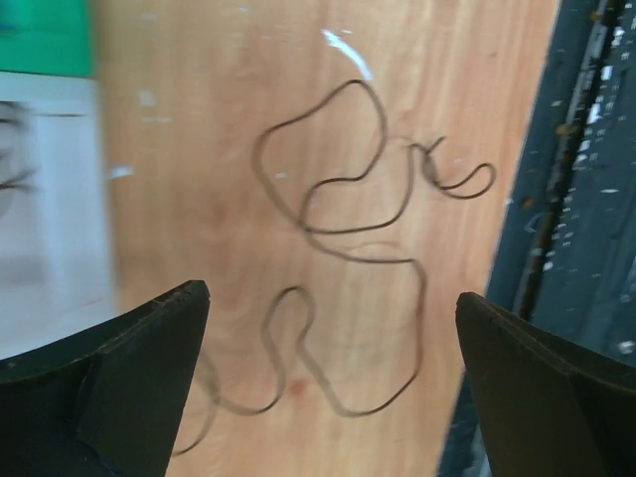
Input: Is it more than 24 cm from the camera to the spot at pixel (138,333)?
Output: No.
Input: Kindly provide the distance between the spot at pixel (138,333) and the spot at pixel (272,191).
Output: 15.3 cm.
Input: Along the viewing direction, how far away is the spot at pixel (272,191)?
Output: 24.4 cm.
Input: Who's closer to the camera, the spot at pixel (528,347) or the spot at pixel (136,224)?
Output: The spot at pixel (528,347).
